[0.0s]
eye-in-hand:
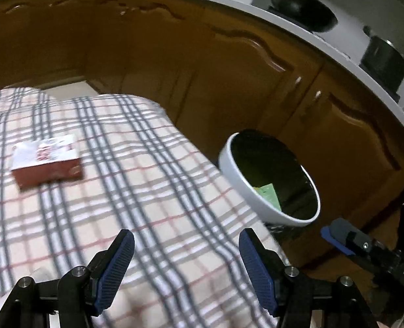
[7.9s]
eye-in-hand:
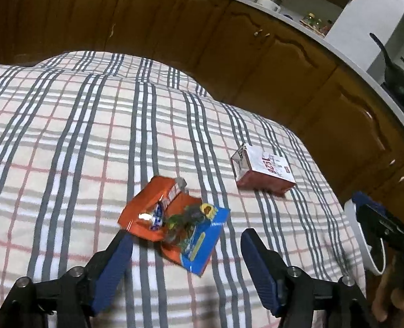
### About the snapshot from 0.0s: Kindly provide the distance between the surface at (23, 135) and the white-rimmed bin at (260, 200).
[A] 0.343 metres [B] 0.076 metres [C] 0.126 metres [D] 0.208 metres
[A] 0.343 metres

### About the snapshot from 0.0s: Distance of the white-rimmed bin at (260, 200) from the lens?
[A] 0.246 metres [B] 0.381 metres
[A] 0.246 metres

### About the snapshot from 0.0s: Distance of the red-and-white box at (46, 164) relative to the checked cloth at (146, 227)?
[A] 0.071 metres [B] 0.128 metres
[B] 0.128 metres

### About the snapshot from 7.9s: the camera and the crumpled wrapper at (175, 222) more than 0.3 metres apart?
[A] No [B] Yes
[A] No

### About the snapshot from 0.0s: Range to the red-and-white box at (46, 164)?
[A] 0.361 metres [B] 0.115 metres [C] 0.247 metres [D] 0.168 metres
[D] 0.168 metres

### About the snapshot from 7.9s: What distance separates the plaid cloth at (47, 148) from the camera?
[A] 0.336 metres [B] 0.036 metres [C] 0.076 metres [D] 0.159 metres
[D] 0.159 metres

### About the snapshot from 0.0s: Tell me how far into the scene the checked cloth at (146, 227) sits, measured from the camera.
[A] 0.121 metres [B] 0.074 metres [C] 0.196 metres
[C] 0.196 metres

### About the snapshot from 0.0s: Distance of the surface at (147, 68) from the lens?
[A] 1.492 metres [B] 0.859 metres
[B] 0.859 metres

